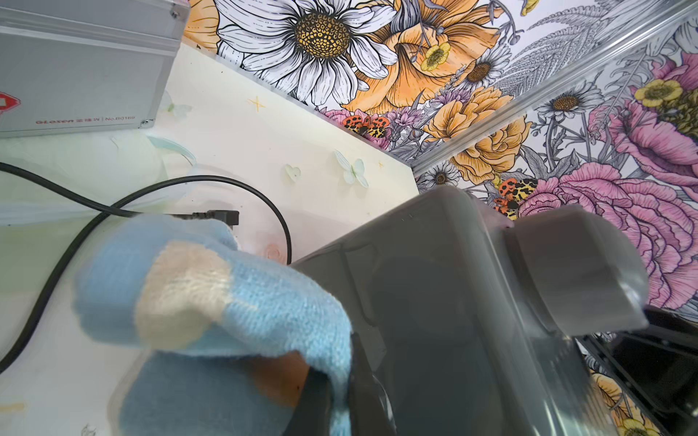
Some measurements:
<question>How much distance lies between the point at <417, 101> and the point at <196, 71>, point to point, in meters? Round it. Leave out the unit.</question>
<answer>0.51</answer>
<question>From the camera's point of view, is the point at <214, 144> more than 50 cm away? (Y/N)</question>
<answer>N</answer>
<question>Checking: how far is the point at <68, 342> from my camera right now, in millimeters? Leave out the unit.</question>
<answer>197</answer>
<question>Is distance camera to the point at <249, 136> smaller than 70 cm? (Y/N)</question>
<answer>Y</answer>
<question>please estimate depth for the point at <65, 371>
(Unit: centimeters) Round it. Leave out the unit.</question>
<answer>19</answer>
